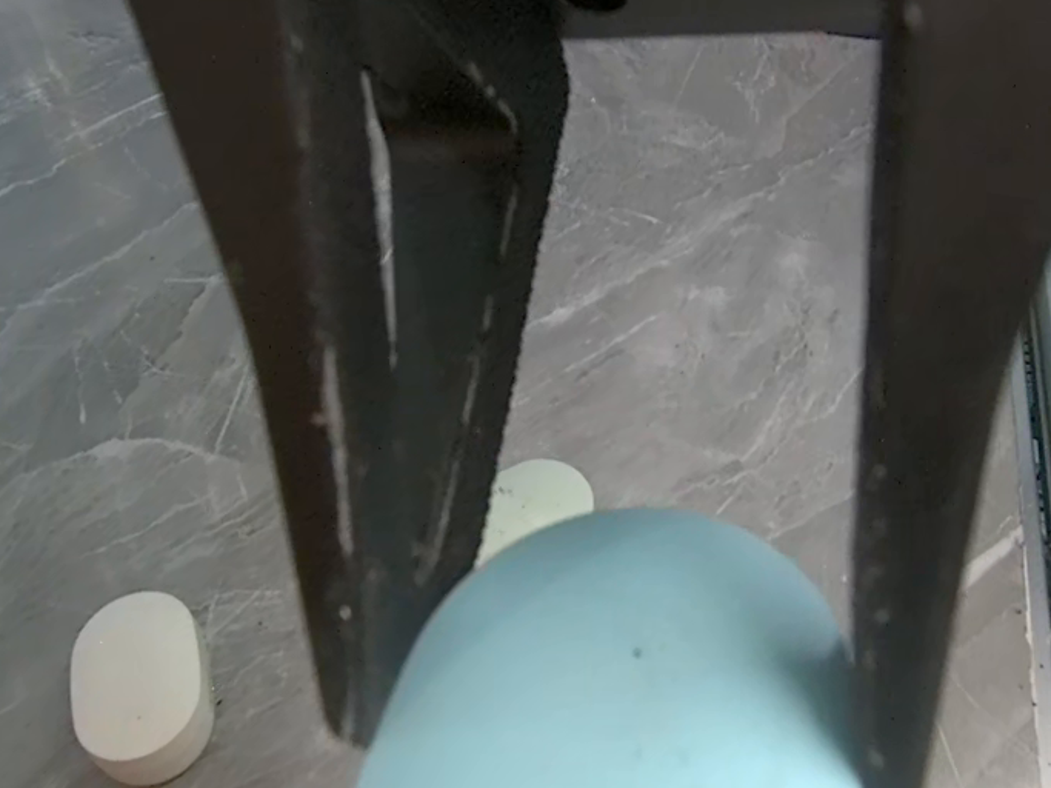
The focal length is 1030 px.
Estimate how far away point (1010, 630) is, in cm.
37.7
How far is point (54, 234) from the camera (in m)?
0.519
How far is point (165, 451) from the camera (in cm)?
43.0
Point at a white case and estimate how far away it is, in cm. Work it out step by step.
Pixel: (139, 687)
Opposite edges: (120, 597), (159, 785)
Size in pixels = sqrt((159 - 120)^2 + (785 - 597)^2) = 192 px
Physical size ≈ 6.1 cm
Depth = focal length * physical size / size in pixels = 1030 * 6.1 / 192 = 32.7 cm
